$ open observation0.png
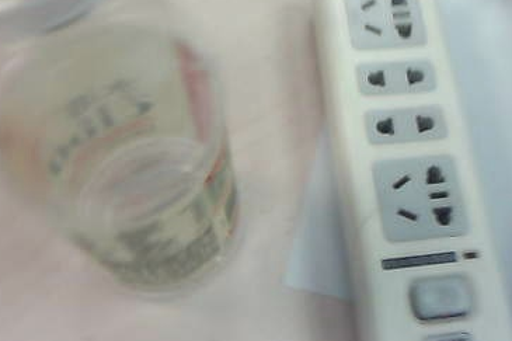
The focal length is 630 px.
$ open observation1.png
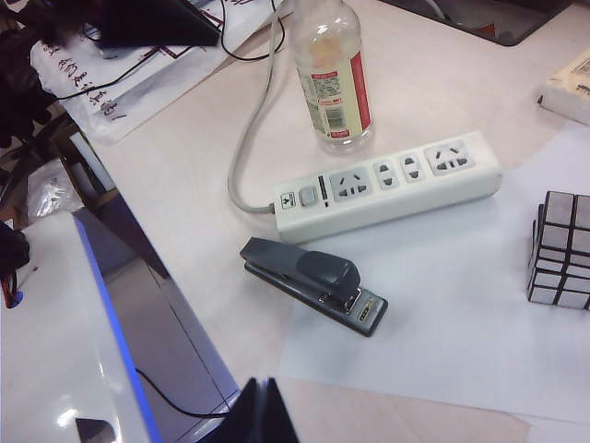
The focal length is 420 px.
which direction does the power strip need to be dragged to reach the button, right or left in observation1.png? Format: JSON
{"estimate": "left"}
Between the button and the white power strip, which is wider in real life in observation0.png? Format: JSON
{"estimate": "white power strip"}
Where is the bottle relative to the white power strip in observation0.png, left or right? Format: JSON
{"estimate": "left"}
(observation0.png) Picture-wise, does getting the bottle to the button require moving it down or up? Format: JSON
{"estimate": "down"}
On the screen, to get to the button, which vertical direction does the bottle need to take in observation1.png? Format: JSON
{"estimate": "down"}
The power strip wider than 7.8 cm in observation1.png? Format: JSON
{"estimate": false}
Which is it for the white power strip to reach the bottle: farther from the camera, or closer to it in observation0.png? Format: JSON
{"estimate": "closer"}
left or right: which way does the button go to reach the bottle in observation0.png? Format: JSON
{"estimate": "left"}
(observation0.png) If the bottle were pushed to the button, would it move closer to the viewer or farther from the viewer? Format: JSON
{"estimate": "farther"}
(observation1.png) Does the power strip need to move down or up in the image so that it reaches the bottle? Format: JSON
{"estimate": "up"}
